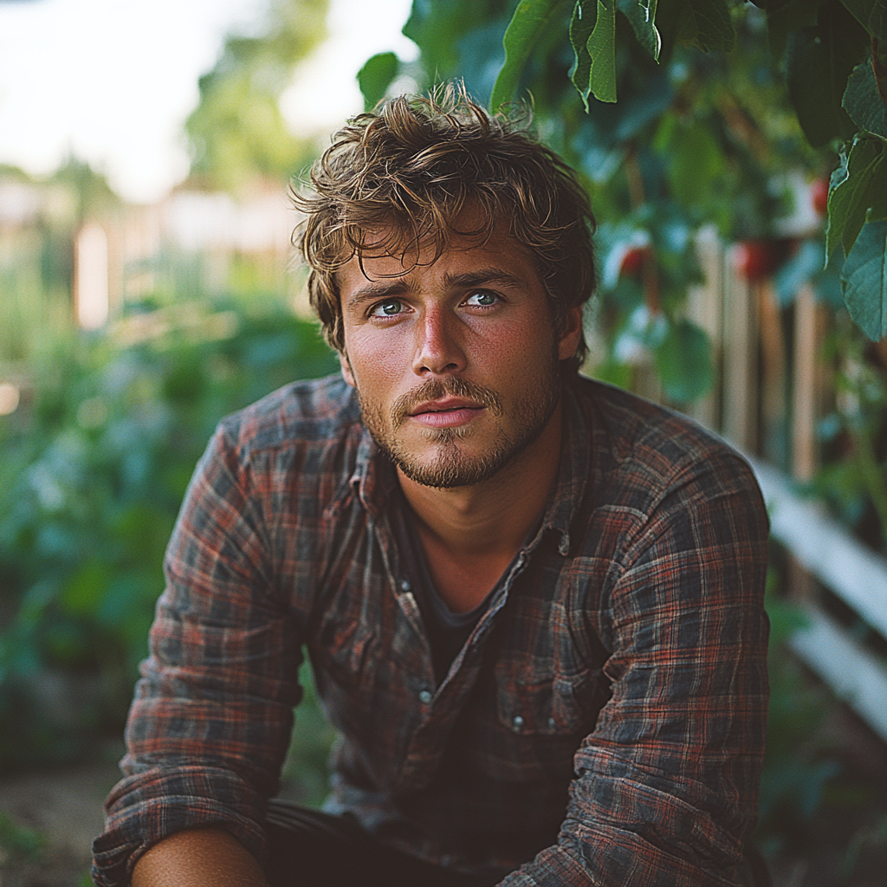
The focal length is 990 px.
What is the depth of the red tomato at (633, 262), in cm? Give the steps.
Endpoints: (621, 257), (650, 257)
Actual size: about 5.7 cm
Size in pixels = 650 - 621 = 29 px
Depth = focal length * actual size / size in pixels = 990 * 5.7 / 29 = 194.6 cm
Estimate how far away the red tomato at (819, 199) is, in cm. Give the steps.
Endpoints: (822, 178), (819, 215)
Actual size: about 9.3 cm
Size in pixels = sqrt((822 - 819)^2 + (215 - 178)^2) = 37 px
Depth = focal length * actual size / size in pixels = 990 * 9.3 / 37 = 248.8 cm
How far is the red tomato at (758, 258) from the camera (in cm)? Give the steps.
Endpoints: (732, 260), (778, 260)
Actual size: about 13.3 cm
Size in pixels = 778 - 732 = 46 px
Depth = focal length * actual size / size in pixels = 990 * 13.3 / 46 = 286.2 cm
